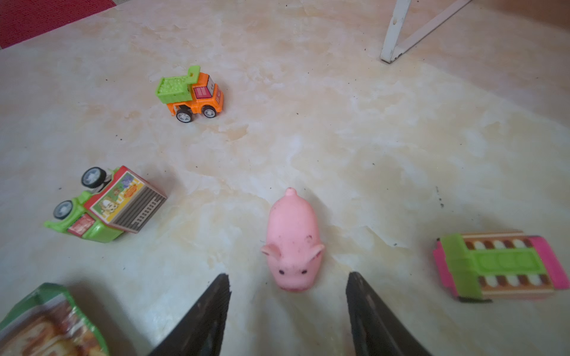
From the image, the width of the pink pig at column 294, row 247 is estimated at 3.1 cm.
